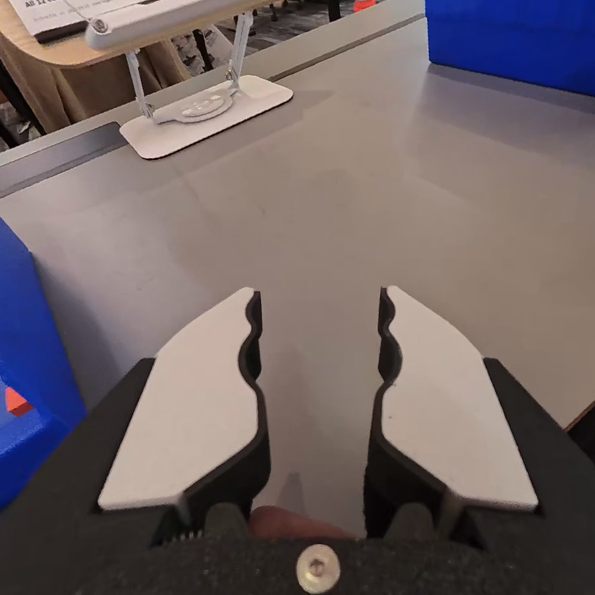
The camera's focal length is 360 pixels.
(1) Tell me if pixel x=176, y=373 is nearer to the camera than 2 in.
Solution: No
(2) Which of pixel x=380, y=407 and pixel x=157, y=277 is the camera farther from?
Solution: Pixel x=157, y=277
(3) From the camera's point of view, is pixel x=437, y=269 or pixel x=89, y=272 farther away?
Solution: Pixel x=89, y=272
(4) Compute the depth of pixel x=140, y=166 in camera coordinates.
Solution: Roughly 18 in
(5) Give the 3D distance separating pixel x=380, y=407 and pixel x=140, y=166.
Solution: Roughly 19 in
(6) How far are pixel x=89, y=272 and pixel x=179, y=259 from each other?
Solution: Roughly 3 in
